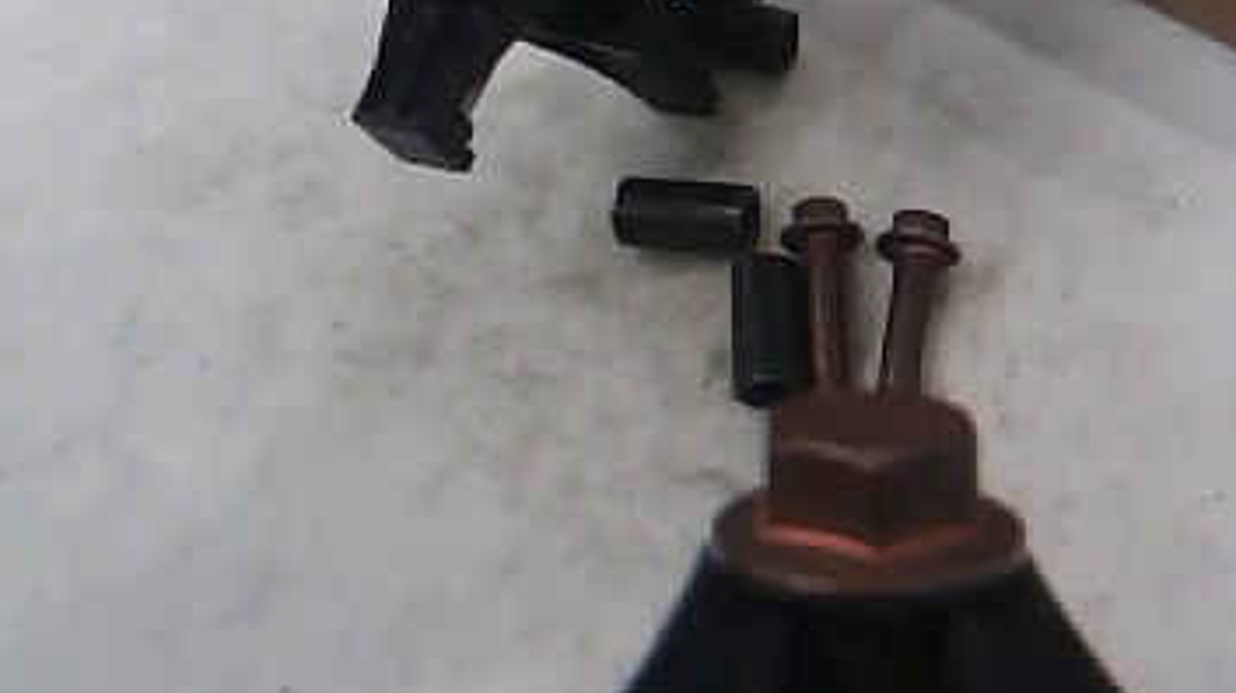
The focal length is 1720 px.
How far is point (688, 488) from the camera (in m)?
0.405
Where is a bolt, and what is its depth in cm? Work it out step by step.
Position in the image: (821, 232)
Edge pixels: (811, 350), (826, 197)
Size in the image = √((826 − 811)² + (350 − 197)²) = 154 px
True size ≈ 3.9 cm
Distance from the camera = focal length × true size / size in the image = 1720 × 3.9 / 154 = 43.6 cm
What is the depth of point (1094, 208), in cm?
42.7
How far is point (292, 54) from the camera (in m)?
0.491
